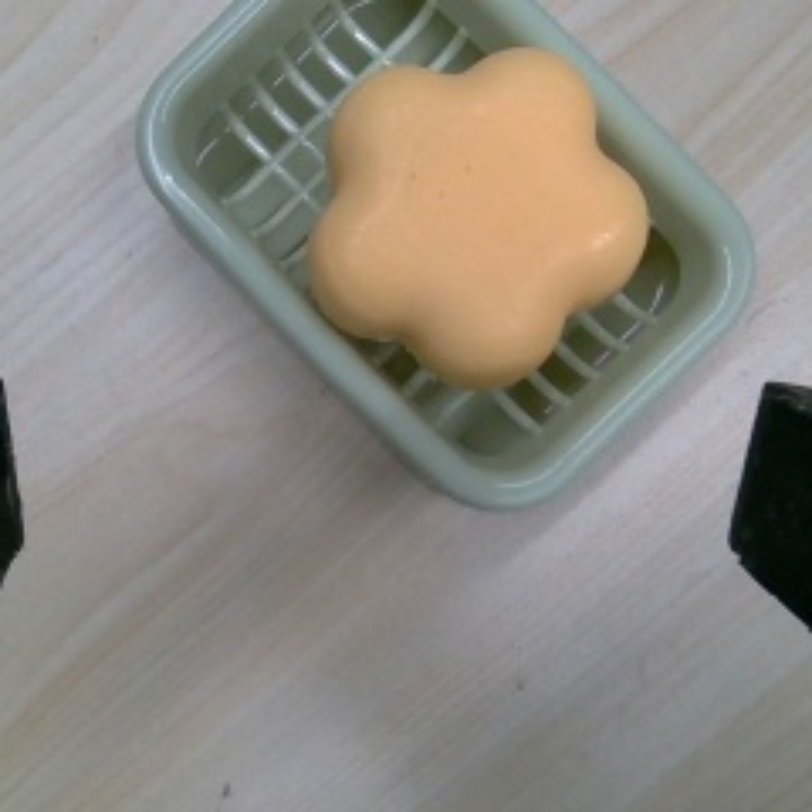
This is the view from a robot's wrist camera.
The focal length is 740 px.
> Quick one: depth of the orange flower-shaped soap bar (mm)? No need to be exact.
133 mm.
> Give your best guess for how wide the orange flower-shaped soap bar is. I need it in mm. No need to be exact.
59 mm.
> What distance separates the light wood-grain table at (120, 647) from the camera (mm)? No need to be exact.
187 mm.
